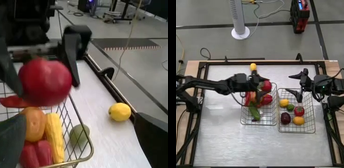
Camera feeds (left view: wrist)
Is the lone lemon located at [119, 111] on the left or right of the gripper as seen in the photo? right
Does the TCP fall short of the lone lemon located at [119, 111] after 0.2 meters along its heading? yep
